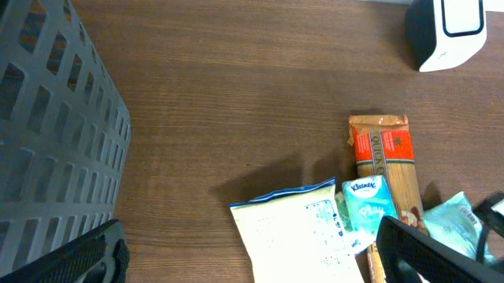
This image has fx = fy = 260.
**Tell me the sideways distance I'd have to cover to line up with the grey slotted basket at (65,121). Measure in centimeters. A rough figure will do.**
14 to the left

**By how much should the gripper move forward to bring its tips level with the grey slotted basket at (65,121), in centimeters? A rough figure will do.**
10

